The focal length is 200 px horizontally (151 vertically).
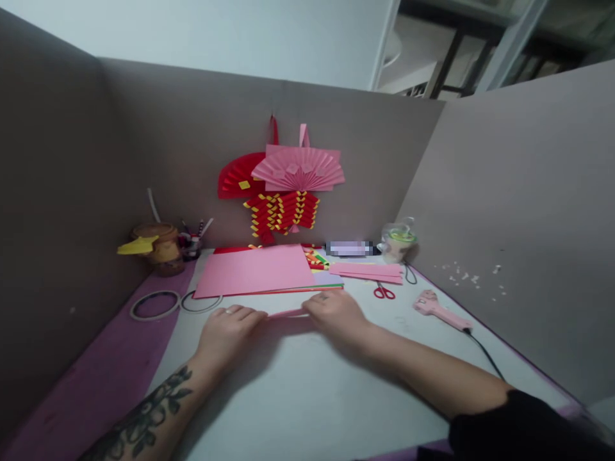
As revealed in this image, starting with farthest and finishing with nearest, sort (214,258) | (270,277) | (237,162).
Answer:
(214,258), (270,277), (237,162)

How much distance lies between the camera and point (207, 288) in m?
0.491

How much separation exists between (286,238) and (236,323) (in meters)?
0.472

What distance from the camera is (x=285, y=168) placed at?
523mm

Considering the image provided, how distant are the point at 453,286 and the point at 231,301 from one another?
22.08 inches

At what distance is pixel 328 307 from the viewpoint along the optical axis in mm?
314

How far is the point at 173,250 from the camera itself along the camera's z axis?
505mm

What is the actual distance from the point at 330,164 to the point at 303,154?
0.289ft

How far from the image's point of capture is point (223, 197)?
521 mm

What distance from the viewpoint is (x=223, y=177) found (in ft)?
1.616

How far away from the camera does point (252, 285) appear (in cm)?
51.3

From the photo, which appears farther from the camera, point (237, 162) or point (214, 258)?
point (214, 258)

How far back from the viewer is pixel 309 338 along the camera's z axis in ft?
1.259

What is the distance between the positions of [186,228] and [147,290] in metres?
0.248

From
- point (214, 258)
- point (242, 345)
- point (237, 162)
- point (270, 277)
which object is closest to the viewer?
point (242, 345)

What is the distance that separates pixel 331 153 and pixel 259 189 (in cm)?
23.5

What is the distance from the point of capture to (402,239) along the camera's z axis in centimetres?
63.4

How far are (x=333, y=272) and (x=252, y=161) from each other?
1.502 feet

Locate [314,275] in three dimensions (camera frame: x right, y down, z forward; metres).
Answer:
(0.019, 0.170, 0.573)

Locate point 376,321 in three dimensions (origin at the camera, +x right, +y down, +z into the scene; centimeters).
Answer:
(15.1, 26.5, 44.4)

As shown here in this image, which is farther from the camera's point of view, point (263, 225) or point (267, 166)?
point (263, 225)

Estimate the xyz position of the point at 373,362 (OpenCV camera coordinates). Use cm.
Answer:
(9.4, 25.1, 29.1)

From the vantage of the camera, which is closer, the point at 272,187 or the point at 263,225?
the point at 272,187
